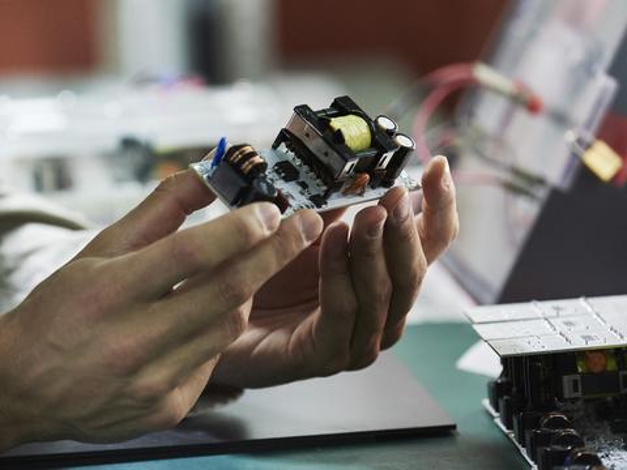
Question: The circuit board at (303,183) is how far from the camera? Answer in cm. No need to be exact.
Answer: 65

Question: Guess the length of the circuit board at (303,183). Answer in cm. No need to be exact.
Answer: 9

